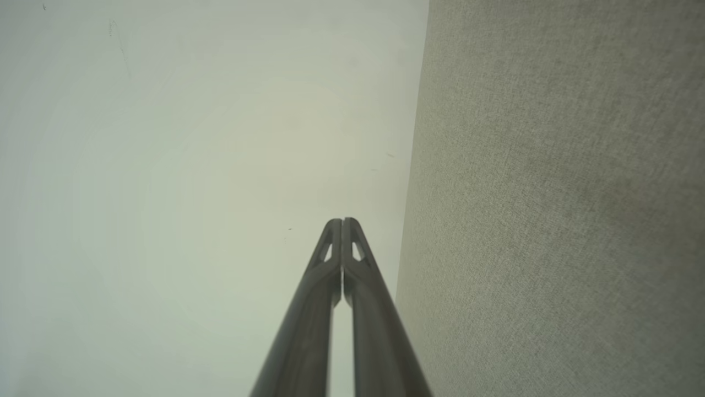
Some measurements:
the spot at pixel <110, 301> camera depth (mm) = 447
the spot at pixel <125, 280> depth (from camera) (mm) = 433
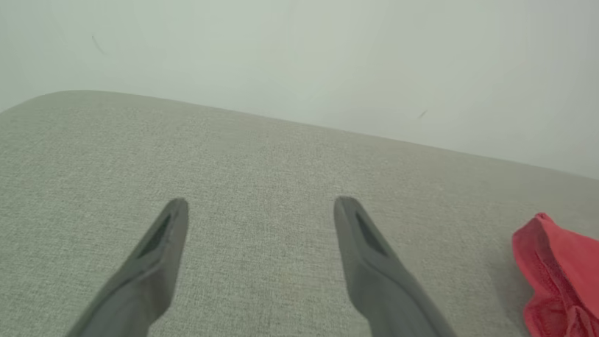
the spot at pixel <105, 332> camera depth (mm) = 61
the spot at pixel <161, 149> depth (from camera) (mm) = 335
